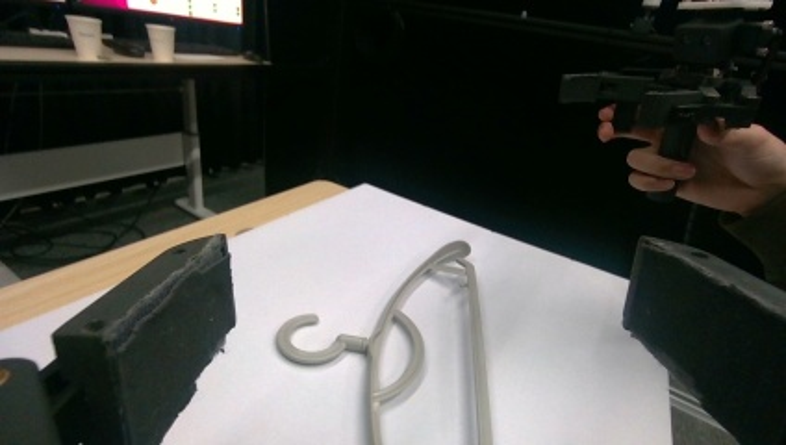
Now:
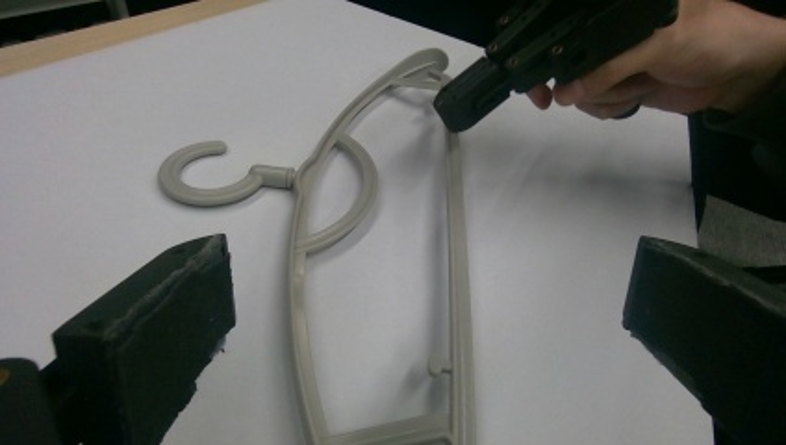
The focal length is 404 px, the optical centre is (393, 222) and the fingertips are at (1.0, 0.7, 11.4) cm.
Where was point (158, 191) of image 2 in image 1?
[276, 351]
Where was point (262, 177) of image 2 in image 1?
[345, 343]
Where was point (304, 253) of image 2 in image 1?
[378, 402]
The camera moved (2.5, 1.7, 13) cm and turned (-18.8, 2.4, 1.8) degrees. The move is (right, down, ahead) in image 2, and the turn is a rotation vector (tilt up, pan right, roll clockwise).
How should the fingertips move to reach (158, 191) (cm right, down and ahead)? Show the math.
In image 1: (276, 351)
Lens distortion: small
Corrected for the turn = (276, 351) rotated by (18.8, -2.4, -1.8) degrees = (265, 219)
Shift in x = 265 - 158 = 107 px
Pixels from centre = 265 - 393 = -128 px
Depth = (focal length * move right - pixels from centre * move ahead) / shift = (404 * 2.5 - (-128) * 13) / 107 = (1010 - (-1664)) / 107 = 2674 / 107 = 25.0 cm
Right of the camera ≈ -14.7 cm
Down from the camera ≈ -1.9 cm
From the fingertips = (right, down, depth) - fingertips = (-14.7, -1.9, 25.0) - (1.0, 0.7, 11.4) = (-15.7, -2.6, 13.6) cm
Is that point where the fingertips would close? no
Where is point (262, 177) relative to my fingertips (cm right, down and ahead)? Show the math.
In image 1: (345, 343)
Lens distortion: small
Corrected for the turn = (345, 343) rotated by (18.8, -2.4, -1.8) degrees = (332, 209)
Shift in x = 332 - 262 = 70 px
Pixels from centre = 332 - 393 = -61 px
Depth = (focal length * move right - pixels from centre * move ahead) / shift = (404 * 2.5 - (-61) * 13) / 70 = (1010 - (-793)) / 70 = 1803 / 70 = 25.8 cm
Right of the camera = (x - centre x) * depth / focal length = (262 - 393) * 25.8 / 404 = -8.4 cm
Down from the camera = (y - centre y) * depth / focal length = (177 - 222) * 25.8 / 404 = -2.9 cm
From the fingertips = (right, down, depth) - fingertips = (-8.4, -2.9, 25.8) - (1.0, 0.7, 11.4) = (-9.4, -3.6, 14.4) cm
Is that point where the fingertips would close? no
